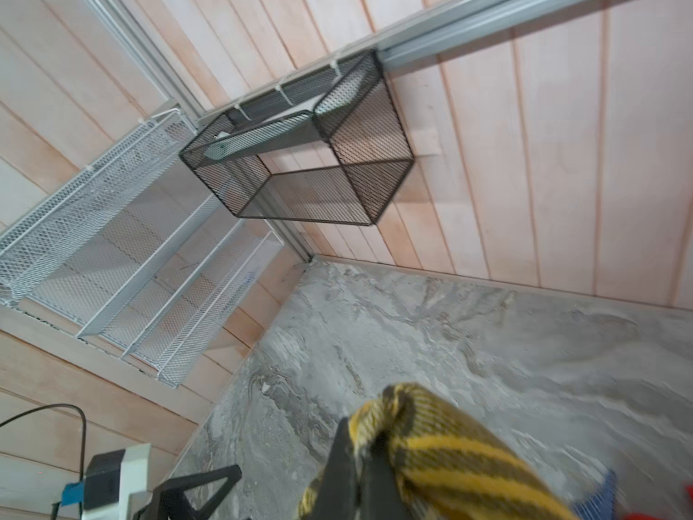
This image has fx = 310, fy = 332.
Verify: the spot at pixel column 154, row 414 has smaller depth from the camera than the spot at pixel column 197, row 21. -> No
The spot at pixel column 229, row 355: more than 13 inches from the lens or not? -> Yes
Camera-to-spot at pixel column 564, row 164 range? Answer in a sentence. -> It's 13.2 inches away.
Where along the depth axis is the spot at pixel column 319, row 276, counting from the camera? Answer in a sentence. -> I'd estimate 30.9 inches.
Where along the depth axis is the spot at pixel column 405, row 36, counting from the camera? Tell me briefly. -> 12.6 inches.
